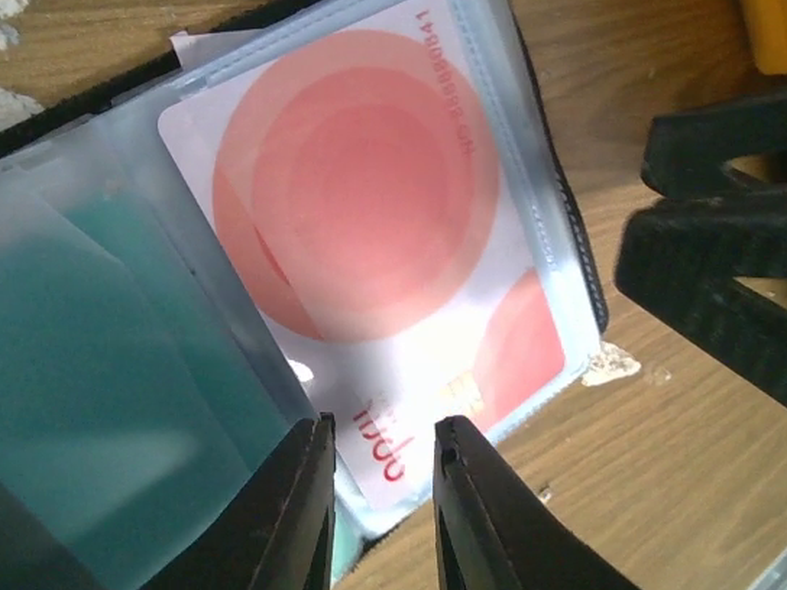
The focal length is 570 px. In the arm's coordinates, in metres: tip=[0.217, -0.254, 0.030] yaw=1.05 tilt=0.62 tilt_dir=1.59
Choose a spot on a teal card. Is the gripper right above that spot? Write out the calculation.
Teal card: at (51, 375)
Spot straight below the gripper: (348, 425)
Gap right in the picture ~ -0.047 m
Gap up in the picture ~ 0.020 m
Picture right, in the arm's axes = (cos(yaw), sin(yaw)) = (cos(1.05), sin(1.05)) = (0.498, 0.867)
Picture up, in the arm's axes = (-sin(yaw), cos(yaw)) = (-0.867, 0.498)
Move = gap right * picture right + gap up * picture up = -0.047 * (0.498, 0.867) + 0.020 * (-0.867, 0.498) = (-0.041, -0.031) m
New position = tip + move = (0.217, -0.254) + (-0.041, -0.031) = (0.176, -0.285) m
Distance to move = sqrt((-0.041)**2 + (-0.031)**2) = 0.051 m
Lined up (within 0.02 m)? 0.051 >= 0.02, so no
